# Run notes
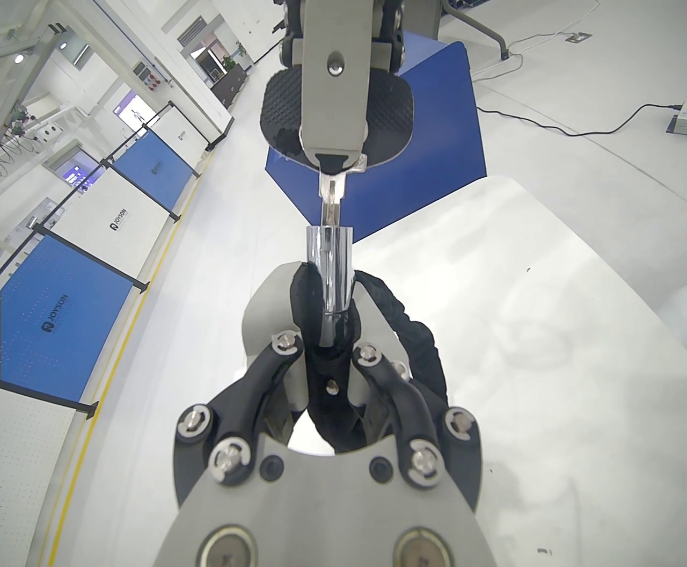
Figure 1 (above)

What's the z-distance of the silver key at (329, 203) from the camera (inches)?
4.1
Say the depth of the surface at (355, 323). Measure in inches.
4.1
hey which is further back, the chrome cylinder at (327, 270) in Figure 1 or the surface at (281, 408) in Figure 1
chrome cylinder at (327, 270) in Figure 1
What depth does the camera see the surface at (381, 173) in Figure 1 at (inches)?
20.7
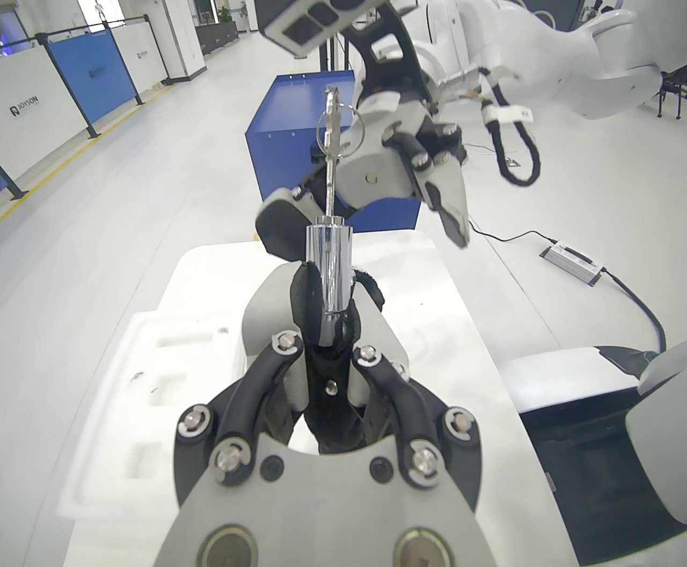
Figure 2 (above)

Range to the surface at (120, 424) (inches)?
13.0
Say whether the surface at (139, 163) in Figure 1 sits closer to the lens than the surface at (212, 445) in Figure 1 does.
no
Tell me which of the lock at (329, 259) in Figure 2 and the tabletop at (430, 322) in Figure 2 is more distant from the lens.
tabletop
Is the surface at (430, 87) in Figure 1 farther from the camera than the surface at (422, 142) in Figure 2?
yes
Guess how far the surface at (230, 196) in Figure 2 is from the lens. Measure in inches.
74.8
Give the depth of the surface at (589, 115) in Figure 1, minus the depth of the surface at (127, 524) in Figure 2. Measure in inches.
33.6
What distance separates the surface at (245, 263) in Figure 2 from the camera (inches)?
22.7
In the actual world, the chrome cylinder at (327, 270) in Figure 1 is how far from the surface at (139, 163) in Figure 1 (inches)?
193.5
